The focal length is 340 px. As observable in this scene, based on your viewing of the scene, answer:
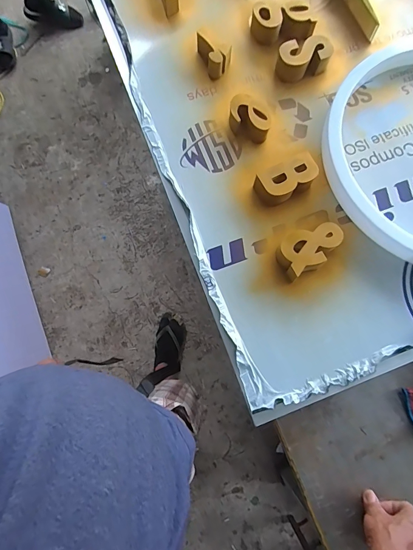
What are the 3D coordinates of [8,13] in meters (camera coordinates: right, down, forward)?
(-1.005, -1.330, 1.725)

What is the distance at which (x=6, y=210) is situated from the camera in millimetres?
1355

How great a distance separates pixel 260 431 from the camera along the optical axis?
4.152 feet

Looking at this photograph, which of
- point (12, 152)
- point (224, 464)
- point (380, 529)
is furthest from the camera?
point (12, 152)

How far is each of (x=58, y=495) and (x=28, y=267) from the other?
53.82 inches

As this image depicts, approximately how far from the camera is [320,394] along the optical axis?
0.552 m

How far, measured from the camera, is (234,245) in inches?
24.59

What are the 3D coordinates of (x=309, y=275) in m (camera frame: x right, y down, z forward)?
(0.185, 0.001, 0.610)

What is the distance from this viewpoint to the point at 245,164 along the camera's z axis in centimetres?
66.9

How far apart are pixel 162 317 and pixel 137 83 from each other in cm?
85.9

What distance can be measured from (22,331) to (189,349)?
71.3 cm

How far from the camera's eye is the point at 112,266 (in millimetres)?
1432

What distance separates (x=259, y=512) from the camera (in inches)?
47.21

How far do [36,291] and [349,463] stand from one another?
4.224 ft

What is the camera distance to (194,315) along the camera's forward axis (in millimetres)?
1377

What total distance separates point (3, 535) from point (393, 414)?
58.9 cm

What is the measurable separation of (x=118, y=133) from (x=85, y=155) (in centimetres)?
18.4

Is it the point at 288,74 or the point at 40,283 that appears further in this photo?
the point at 40,283

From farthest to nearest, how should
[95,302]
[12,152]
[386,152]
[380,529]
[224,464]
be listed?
1. [12,152]
2. [95,302]
3. [224,464]
4. [386,152]
5. [380,529]

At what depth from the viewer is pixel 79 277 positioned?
1414mm

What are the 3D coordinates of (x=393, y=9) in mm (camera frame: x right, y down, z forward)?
(434, -617, 788)

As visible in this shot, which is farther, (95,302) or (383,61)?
(95,302)

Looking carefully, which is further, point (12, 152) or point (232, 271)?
point (12, 152)
